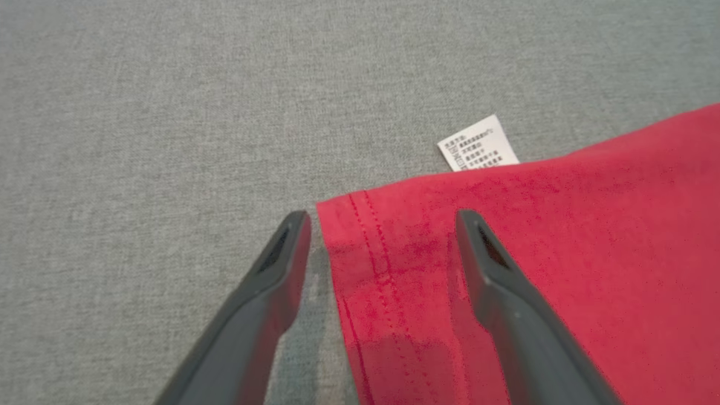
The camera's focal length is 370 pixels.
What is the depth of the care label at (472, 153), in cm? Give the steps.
True size ≈ 2.8 cm
Edges: (449, 165), (507, 137)
Size in pixels = √((507 − 449)² + (165 − 137)²) = 64 px
Distance from the camera = focal length × true size ÷ size in pixels = 370 × 2.8 ÷ 64 = 16.2 cm
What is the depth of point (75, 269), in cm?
12.8
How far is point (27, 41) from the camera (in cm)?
18.7
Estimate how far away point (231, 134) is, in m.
0.154
